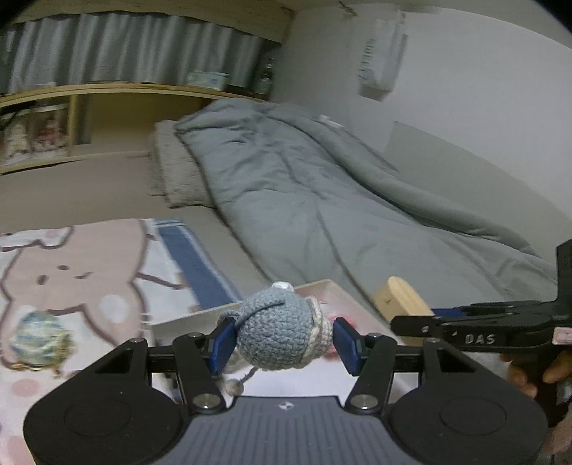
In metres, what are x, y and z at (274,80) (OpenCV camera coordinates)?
(-0.062, -1.031, 1.279)

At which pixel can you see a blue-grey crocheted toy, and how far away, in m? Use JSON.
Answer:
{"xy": [275, 329], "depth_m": 0.127}

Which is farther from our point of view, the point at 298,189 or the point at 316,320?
the point at 298,189

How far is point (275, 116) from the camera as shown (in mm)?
868

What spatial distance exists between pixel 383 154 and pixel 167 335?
3.075 feet

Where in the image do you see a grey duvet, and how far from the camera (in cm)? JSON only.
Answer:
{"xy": [322, 186], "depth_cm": 63.2}

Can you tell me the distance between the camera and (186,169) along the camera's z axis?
725 millimetres

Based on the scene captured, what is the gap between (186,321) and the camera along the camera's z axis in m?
0.320

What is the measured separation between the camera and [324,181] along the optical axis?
64.1 centimetres

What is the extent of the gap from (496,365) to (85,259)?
0.712 meters

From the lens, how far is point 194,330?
13.02 inches

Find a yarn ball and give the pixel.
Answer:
[39, 334]

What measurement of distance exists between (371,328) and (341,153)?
0.549 m

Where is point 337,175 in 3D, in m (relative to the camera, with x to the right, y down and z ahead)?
(0.149, -0.239, 0.721)

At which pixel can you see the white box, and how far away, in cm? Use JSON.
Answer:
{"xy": [322, 288], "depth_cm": 46.9}

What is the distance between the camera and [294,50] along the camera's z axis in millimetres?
1126

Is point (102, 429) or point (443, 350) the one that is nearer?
point (102, 429)

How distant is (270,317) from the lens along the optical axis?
130 mm

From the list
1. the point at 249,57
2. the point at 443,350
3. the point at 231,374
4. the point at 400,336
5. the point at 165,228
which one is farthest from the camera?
the point at 249,57

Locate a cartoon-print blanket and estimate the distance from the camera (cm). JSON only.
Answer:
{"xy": [72, 265], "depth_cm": 37.4}

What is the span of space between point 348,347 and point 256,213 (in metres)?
0.507

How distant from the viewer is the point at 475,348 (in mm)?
130
